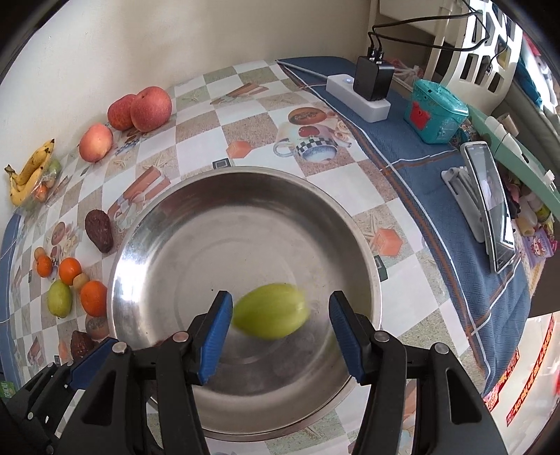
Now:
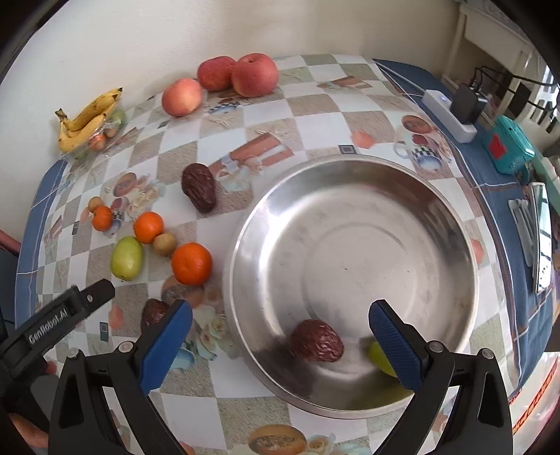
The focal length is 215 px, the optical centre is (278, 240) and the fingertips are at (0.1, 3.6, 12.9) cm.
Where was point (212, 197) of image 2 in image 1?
[106, 238]
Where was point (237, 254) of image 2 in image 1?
[114, 289]
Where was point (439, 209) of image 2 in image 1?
[315, 203]
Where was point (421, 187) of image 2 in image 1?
[289, 185]
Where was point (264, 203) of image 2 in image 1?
[133, 239]
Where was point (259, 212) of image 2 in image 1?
[130, 249]
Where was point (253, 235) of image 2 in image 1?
[129, 270]
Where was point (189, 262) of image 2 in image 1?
[89, 297]
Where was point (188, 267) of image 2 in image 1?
[89, 302]
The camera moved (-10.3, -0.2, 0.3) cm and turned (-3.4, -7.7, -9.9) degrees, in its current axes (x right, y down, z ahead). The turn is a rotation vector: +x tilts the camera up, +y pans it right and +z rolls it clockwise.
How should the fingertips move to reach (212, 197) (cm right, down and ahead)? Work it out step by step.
Same point in image 1: (106, 238)
Lens distortion: too large to triangulate
Estimated depth ≈ 21.7 cm
Right of the camera ≈ -7.0 cm
Down from the camera ≈ -4.5 cm
From the fingertips = (right, down, depth) - fingertips = (-7.0, -4.5, 21.7) - (0.1, 3.6, 12.9) = (-7.1, -8.1, 8.8) cm
Would the fingertips close on that exact spot? no
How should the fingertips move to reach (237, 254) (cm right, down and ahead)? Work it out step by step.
Same point in image 1: (114, 289)
Lens distortion: too large to triangulate
Estimated depth ≈ 17.5 cm
Right of the camera = (x - centre x) * depth / focal length = (237 - 278) * 17.5 / 215 = -3.3 cm
Down from the camera = (y - centre y) * depth / focal length = (254 - 240) * 17.5 / 215 = 1.1 cm
From the fingertips = (right, down, depth) - fingertips = (-3.3, 1.1, 17.5) - (0.1, 3.6, 12.9) = (-3.4, -2.5, 4.6) cm
Would the fingertips close on that exact spot? no
